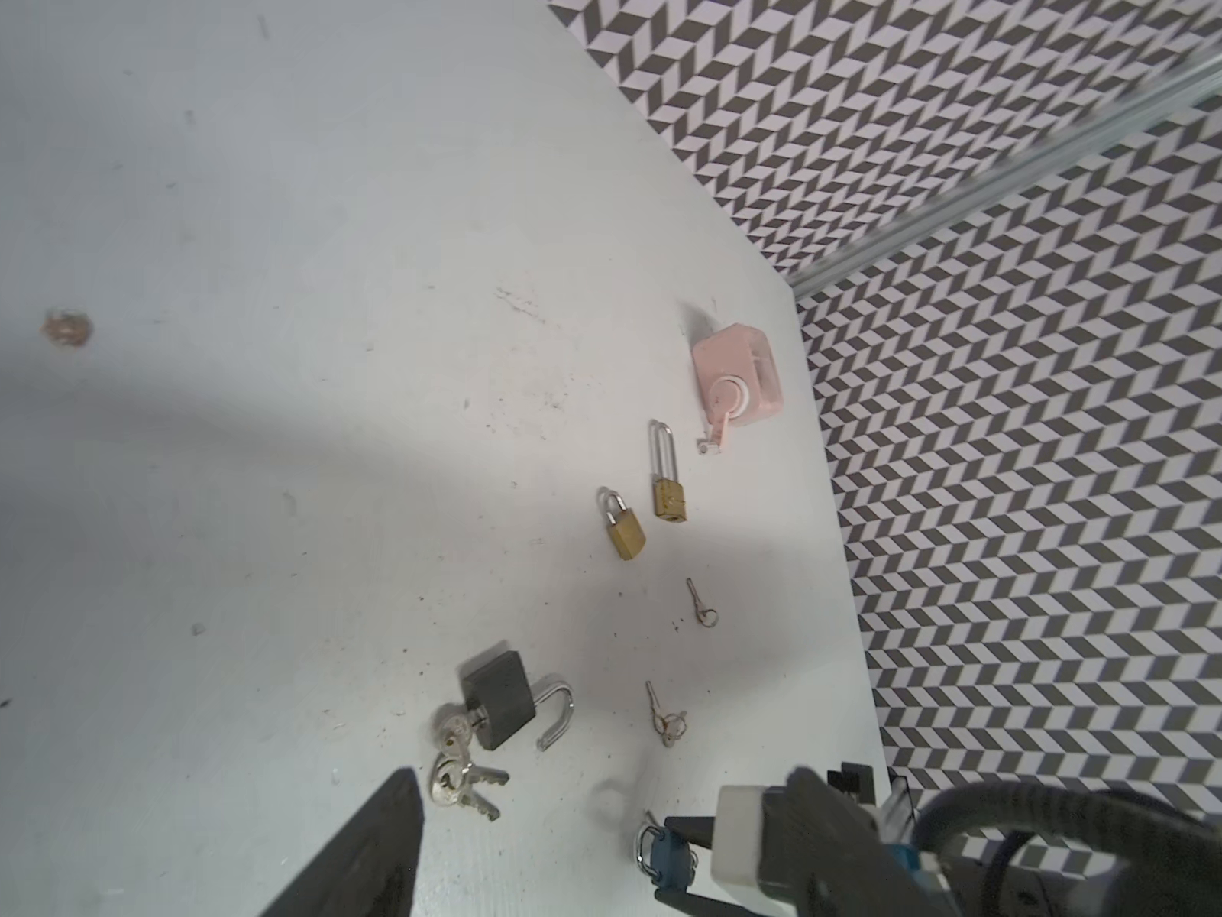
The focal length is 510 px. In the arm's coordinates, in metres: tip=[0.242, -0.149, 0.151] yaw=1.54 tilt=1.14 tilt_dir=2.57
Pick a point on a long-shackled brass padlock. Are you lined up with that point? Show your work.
Long-shackled brass padlock: pixel (663, 444)
Where the gripper would land if it went straight down: (295, 780)
Offset right in the image: about 0.225 m
Offset up in the image: about 0.219 m
Image right, in the arm's axes = (cos(yaw), sin(yaw)) = (cos(1.54), sin(1.54)) = (0.031, 1.000)
Image up, in the arm's axes = (-sin(yaw), cos(yaw)) = (-1.000, 0.031)
Move = offset right * image right + offset up * image up = 0.225 * (0.031, 1.000) + 0.219 * (-1.000, 0.031) = (-0.212, 0.232) m
Target = tip + move = (0.242, -0.149) + (-0.212, 0.232) = (0.030, 0.083) m
Distance to move = sqrt((-0.212)^2 + 0.232^2) = 0.314 m
Lined up (within 0.02 m)? 0.314 >= 0.02, so no
